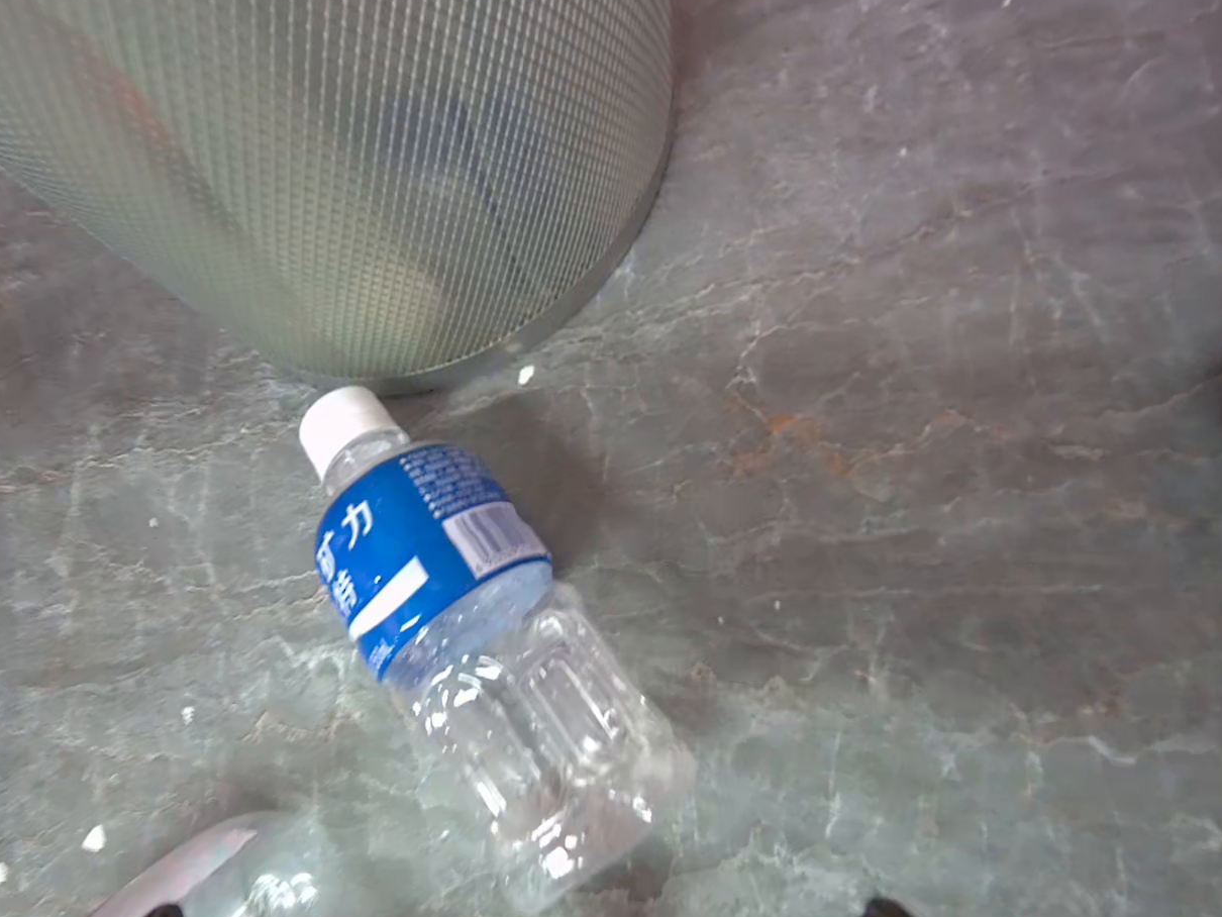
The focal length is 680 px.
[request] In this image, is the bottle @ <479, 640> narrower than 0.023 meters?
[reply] No.
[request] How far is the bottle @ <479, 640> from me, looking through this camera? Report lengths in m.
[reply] It's 0.19 meters away.
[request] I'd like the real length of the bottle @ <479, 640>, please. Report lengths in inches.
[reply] Roughly 6 inches at its longest.
